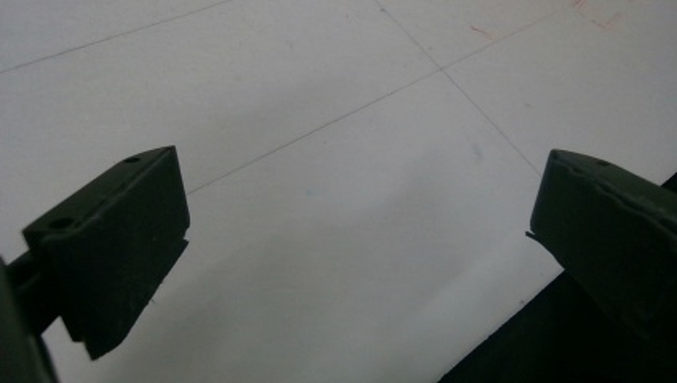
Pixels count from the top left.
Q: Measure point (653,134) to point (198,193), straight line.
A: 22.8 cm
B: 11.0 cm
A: A
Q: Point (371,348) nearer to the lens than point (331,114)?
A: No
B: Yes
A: B
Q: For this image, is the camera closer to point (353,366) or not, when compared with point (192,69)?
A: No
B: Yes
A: B
